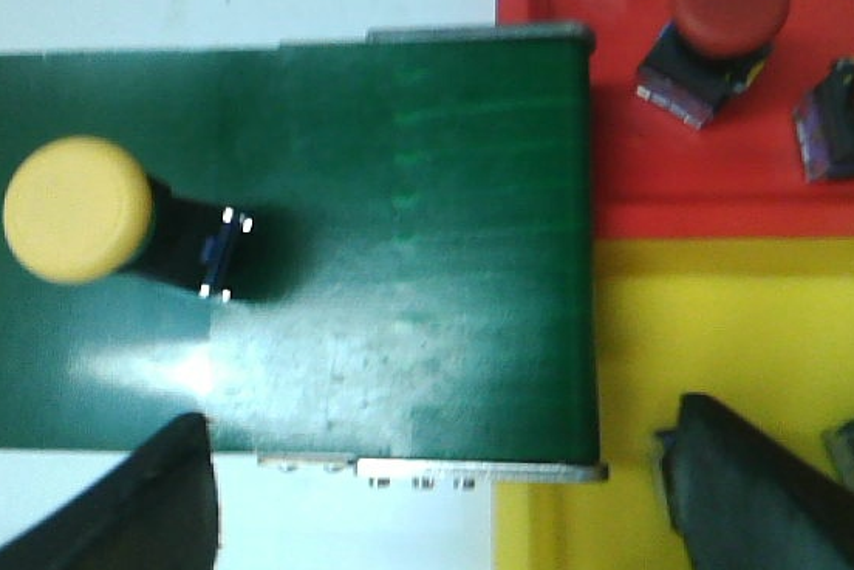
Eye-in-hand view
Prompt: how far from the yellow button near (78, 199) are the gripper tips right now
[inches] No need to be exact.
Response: roughly 5 inches

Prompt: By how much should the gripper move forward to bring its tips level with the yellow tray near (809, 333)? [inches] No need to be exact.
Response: roughly 7 inches

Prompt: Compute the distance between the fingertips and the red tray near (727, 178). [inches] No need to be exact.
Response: roughly 9 inches

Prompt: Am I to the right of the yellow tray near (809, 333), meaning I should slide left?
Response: no

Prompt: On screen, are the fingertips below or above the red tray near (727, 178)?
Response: below

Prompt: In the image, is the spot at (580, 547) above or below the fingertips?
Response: below

